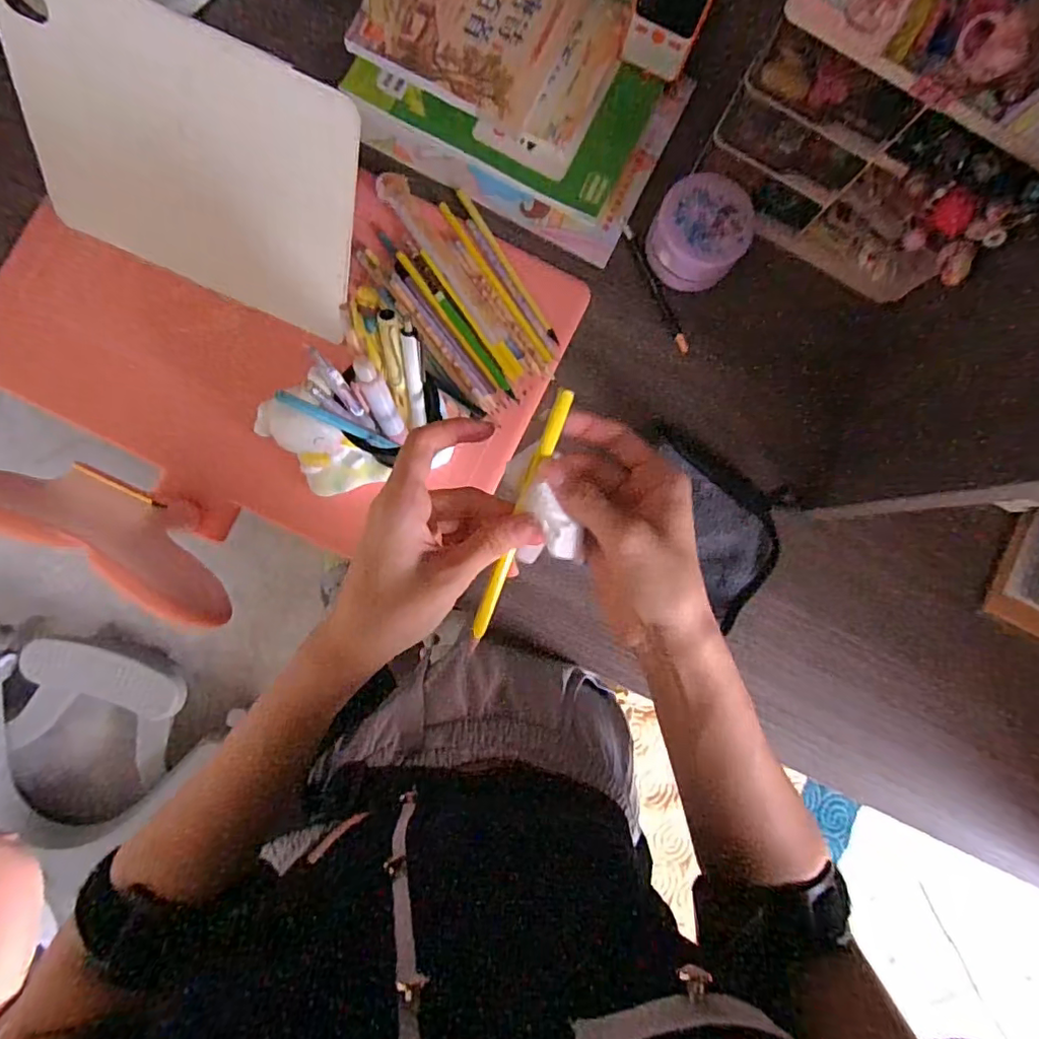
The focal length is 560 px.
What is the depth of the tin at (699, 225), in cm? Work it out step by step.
Opposite edges: (699, 172), (699, 292)
Actual size across the view ~ 11.0 cm
Apparent size = 292 - 172 = 120 px
Depth = focal length * actual size / apparent size = 560 * 11.0 / 120 = 51.3 cm
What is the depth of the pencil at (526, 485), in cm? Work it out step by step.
Opposite edges: (567, 388), (472, 640)
Actual size across the view ~ 13.1 cm
Apparent size = sqrt((567 - 472)**2 + (640 - 388)**2) = 269 px
Depth = focal length * actual size / apparent size = 560 * 13.1 / 269 = 27.3 cm
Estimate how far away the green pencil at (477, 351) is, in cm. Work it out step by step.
Opposite edges: (435, 293), (515, 384)
Actual size across the view ~ 10.9 cm
Apparent size = sqrt((515 - 435)**2 + (384 - 293)**2) = 121 px
Depth = focal length * actual size / apparent size = 560 * 10.9 / 121 = 50.4 cm
